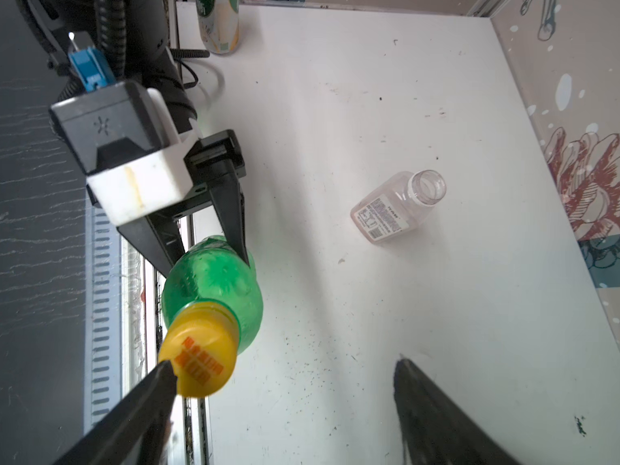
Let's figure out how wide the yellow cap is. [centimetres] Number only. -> 2.8
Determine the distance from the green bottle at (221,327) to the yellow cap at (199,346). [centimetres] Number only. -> 1.0
